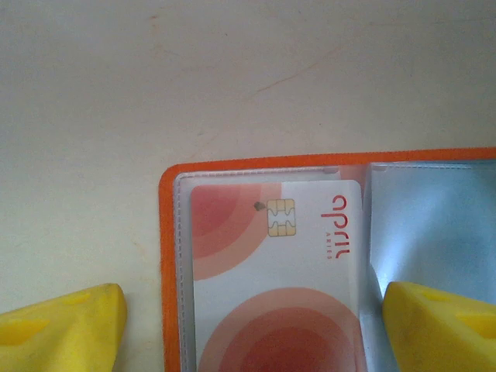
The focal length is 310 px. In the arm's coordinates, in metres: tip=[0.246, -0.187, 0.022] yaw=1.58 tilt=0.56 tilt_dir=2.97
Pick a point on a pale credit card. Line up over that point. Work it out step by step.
Pale credit card: at (279, 294)
Going straight down, the gripper lands at: (251, 295)
Gap right in the image ≈ 0.009 m
Gap up in the image ≈ 0.000 m
Image right, in the arm's axes = (cos(yaw), sin(yaw)) = (cos(1.58), sin(1.58)) = (-0.009, 1.000)
Image up, in the arm's axes = (-sin(yaw), cos(yaw)) = (-1.000, -0.009)
Move = gap right · image right + gap up · image up = 0.009 · (-0.009, 1.000) + 0.000 · (-1.000, -0.009) = (0.000, 0.009) m
New position = tip + move = (0.246, -0.187) + (0.000, 0.009) = (0.246, -0.178) m
Length of the move = √(0.000² + 0.009²) = 0.009 m
Already lined up (within 0.02 m)? 0.009 < 0.02, so yes
